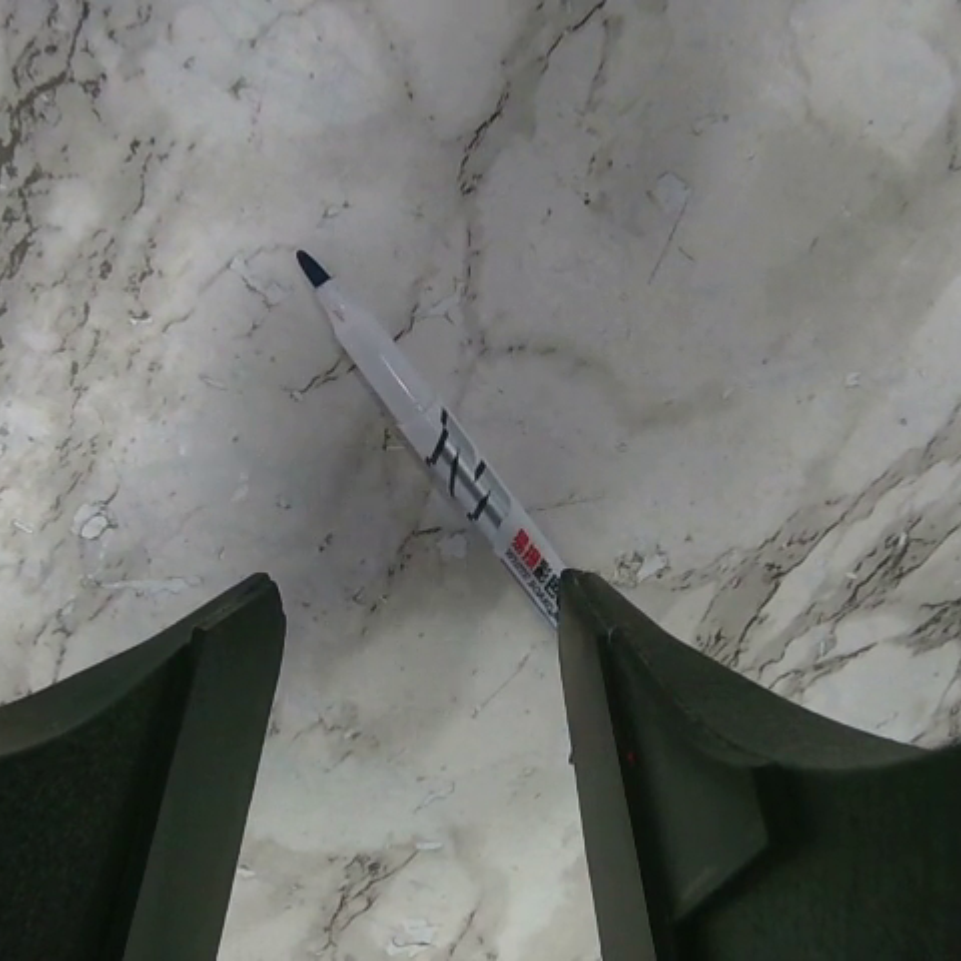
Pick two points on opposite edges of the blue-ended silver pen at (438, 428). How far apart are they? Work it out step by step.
True size: about 1.1 cm
Endpoints: (412, 448), (454, 417)
Apparent size = sqrt((454 - 412)^2 + (448 - 417)^2) = 52 px
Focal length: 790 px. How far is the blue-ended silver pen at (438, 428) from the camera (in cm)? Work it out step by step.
Distance = focal length * true size / apparent size = 790 * 1.1 / 52 = 16.7 cm
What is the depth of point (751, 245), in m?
0.154
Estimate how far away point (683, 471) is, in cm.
17.0
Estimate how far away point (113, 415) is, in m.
0.149
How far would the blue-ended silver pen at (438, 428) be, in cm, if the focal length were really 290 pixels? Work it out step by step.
Distance = focal length * true size / apparent size = 290 * 1.1 / 52 = 6.1 cm
